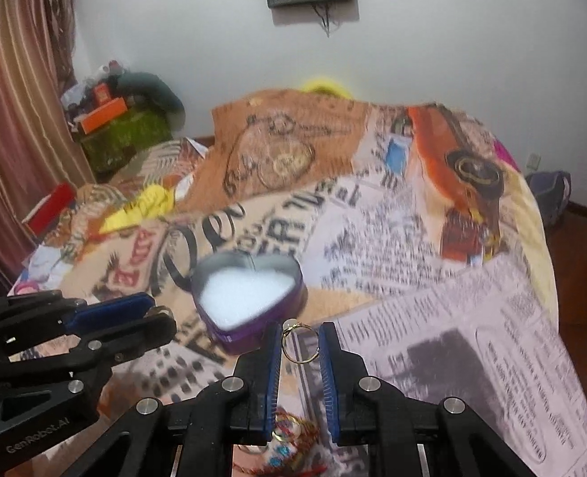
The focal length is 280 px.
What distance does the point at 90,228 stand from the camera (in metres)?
0.71

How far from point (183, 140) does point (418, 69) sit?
1122 millimetres

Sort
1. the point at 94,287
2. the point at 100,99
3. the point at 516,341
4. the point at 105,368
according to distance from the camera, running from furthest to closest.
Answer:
the point at 100,99 > the point at 94,287 > the point at 516,341 > the point at 105,368

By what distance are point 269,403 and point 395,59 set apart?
4.730 feet

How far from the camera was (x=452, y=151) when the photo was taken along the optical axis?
0.55m

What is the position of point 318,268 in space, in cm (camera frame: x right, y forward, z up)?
(2.5, 28.3, -3.1)

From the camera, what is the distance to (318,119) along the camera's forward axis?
61.2 centimetres

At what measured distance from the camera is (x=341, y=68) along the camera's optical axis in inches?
46.60

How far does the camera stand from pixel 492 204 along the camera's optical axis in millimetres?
459

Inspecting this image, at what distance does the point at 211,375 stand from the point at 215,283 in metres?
0.09

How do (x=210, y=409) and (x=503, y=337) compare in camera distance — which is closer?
(x=210, y=409)

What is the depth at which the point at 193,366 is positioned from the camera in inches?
7.65

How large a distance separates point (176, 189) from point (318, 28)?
3.453 feet

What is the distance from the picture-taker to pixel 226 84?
4.567 ft

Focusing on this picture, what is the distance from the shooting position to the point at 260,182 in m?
0.58

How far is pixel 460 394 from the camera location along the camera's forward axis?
153 millimetres

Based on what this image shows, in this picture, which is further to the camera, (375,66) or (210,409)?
(375,66)

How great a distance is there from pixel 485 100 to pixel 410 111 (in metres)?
0.80

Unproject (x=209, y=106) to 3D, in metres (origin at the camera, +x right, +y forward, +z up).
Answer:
(-0.510, 1.512, 0.823)

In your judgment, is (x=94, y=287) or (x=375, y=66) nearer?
(x=94, y=287)

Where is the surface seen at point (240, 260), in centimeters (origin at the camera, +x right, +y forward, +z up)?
(-5.3, 27.1, -2.2)

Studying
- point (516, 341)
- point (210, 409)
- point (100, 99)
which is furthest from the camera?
point (100, 99)

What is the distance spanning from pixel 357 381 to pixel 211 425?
1.79 inches
